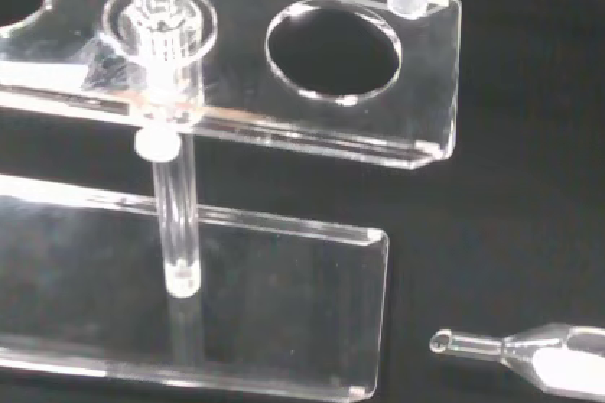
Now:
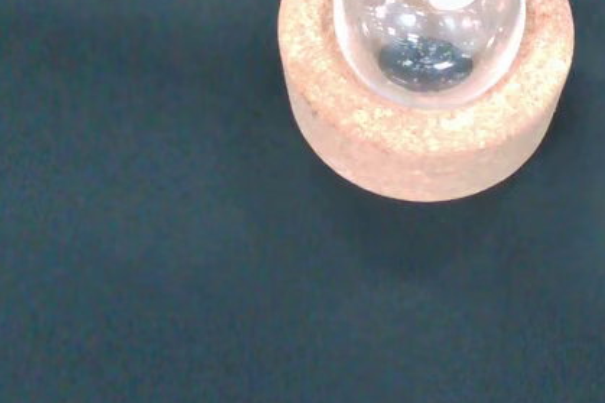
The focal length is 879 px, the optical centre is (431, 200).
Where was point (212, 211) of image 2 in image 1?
out of view
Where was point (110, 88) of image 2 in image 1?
out of view
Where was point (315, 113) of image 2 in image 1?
out of view
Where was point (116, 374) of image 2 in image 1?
out of view
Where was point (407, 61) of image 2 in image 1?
out of view
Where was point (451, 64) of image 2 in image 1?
out of view
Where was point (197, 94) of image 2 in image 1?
out of view
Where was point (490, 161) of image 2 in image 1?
out of view
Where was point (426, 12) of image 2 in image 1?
out of view
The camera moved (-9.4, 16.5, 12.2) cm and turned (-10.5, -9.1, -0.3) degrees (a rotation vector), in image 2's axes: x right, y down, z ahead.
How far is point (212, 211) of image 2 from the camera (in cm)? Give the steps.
In image 1: out of view, so can't triangulate
Estimated depth ≈ 24.1 cm
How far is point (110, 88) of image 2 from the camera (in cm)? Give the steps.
In image 1: out of view, so can't triangulate
Estimated depth ≈ 25.3 cm
